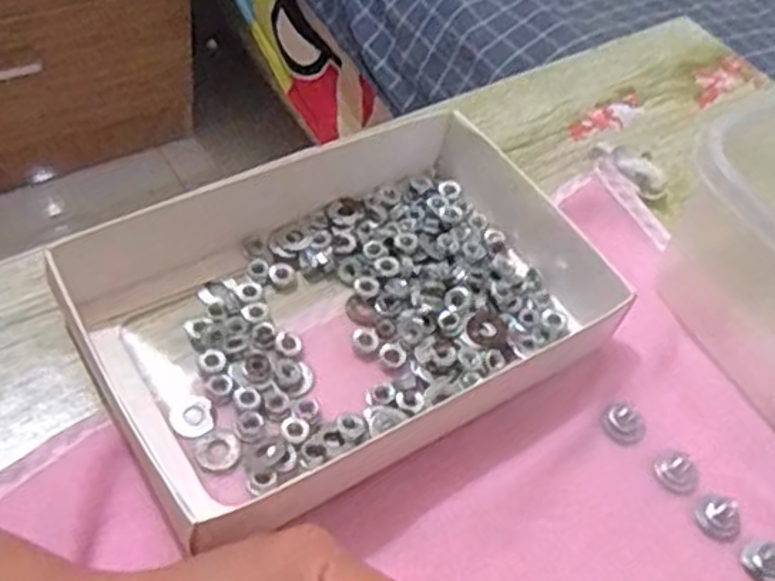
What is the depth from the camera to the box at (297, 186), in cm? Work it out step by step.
Edges: (111, 416), (535, 185)
Actual span across the view ≈ 20.9 cm
Span in the image = √((535 − 111)² + (416 − 185)²) = 483 px
Focal length ≈ 820 px
Depth = focal length × actual span ÷ span in the image = 820 × 20.9 ÷ 483 = 35.5 cm
